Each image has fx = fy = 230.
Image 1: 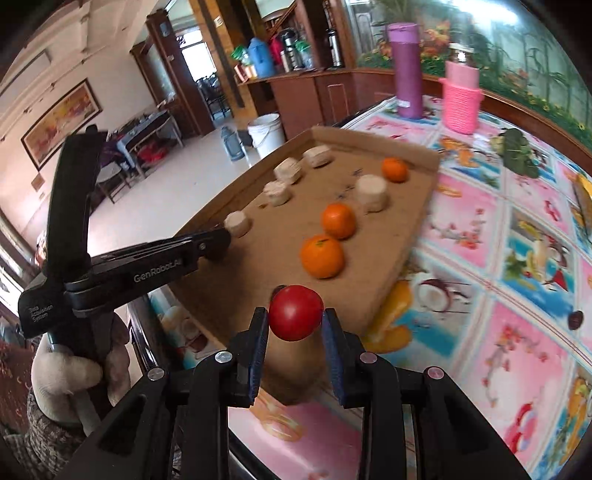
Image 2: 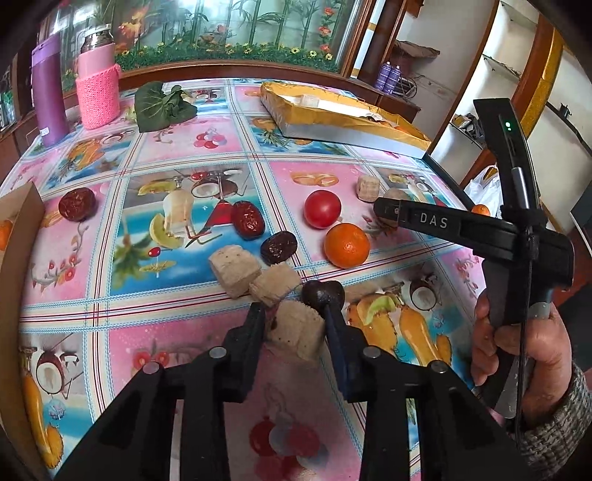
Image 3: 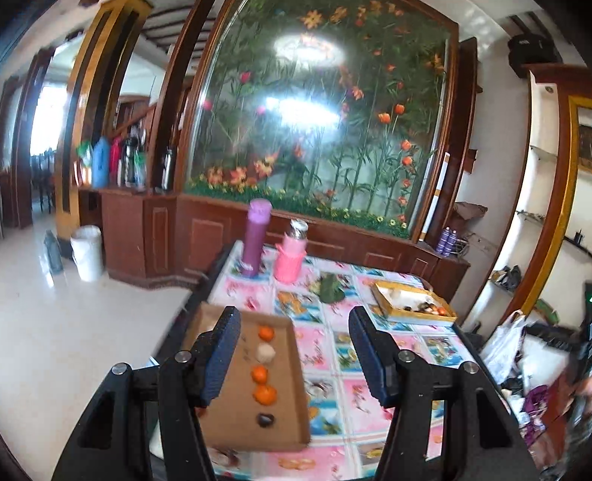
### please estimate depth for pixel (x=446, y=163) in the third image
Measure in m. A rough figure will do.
1.58 m

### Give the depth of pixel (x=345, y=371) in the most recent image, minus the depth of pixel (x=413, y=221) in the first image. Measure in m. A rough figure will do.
0.21 m

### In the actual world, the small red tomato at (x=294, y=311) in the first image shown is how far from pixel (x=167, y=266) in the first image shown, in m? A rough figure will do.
0.07 m

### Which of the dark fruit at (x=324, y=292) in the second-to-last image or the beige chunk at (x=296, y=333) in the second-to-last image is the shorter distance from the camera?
the beige chunk

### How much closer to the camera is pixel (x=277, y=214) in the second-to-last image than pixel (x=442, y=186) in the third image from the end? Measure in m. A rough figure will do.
0.04 m

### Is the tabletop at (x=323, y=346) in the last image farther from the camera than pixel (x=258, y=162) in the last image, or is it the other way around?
pixel (x=258, y=162) in the last image

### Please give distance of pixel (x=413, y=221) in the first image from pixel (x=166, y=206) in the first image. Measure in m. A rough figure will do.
2.23 m

